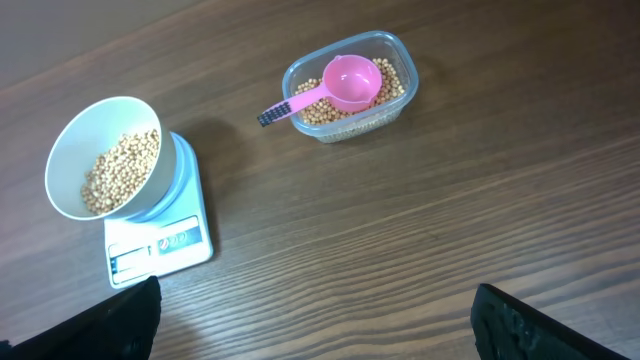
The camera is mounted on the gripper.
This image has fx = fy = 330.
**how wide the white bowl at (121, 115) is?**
16.9 centimetres.

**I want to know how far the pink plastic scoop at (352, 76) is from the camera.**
43.8 centimetres.

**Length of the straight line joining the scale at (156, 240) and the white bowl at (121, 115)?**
18.3 centimetres.

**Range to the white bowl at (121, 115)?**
45.3 centimetres.

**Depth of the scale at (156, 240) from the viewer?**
44.0 centimetres.

